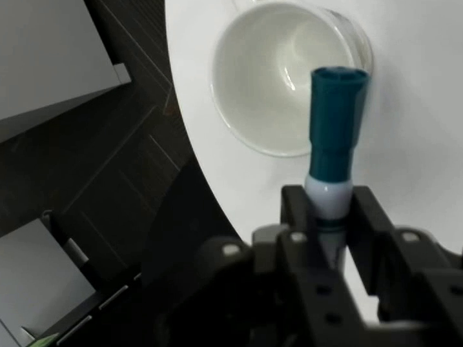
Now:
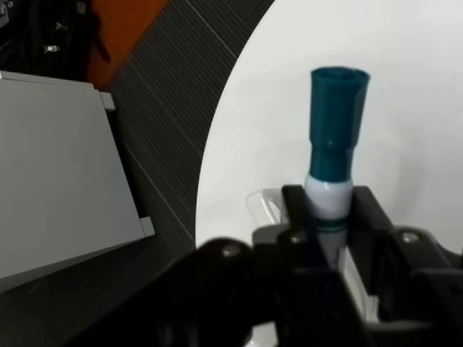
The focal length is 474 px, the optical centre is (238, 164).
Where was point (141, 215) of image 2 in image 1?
[114, 61]
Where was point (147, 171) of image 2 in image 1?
[115, 13]
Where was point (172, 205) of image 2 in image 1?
[147, 50]
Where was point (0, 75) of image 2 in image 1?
out of view
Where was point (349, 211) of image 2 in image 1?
on the gripper
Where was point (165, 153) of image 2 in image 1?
out of view
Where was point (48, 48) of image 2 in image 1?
out of view
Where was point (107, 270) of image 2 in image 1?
[87, 122]
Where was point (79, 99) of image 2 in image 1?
out of view
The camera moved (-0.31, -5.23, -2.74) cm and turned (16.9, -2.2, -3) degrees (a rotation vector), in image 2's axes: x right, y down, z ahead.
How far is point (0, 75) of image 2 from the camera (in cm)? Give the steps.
Same point in image 1: out of view, so can't triangulate
Estimated depth ≈ 108.2 cm
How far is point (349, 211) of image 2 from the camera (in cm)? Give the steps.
Same point in image 1: it moves with the camera, so can't triangulate
Estimated depth ≈ 16.3 cm
